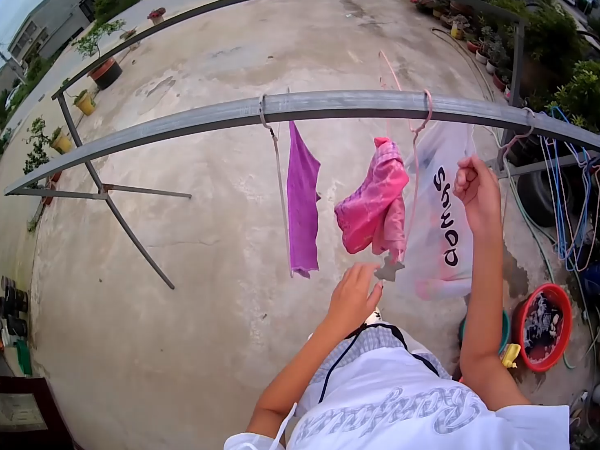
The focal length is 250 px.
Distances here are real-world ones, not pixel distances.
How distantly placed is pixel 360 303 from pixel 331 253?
107.8 cm

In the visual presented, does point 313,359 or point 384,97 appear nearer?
point 384,97

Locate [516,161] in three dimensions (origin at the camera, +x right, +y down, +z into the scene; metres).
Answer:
(1.830, -0.525, 1.485)

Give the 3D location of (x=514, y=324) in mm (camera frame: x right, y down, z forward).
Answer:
(1305, 630, 1026)

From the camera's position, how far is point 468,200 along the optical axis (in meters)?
0.323

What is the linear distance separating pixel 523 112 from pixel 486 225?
0.550 feet

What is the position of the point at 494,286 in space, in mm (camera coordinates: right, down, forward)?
(273, 90, 268)

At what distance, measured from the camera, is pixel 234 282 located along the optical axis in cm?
150.3

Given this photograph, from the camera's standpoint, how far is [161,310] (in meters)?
1.510

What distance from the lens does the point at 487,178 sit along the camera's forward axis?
265mm

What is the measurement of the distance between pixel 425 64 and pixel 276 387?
2858mm

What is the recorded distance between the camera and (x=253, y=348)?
1.322m

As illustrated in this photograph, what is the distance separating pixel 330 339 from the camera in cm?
36.7

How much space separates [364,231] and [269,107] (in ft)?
1.236

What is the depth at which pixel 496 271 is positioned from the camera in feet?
0.880

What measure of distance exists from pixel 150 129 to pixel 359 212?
0.430 metres

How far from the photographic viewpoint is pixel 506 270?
1213mm

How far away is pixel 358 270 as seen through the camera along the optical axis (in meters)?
0.396

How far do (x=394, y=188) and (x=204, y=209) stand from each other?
1.537m
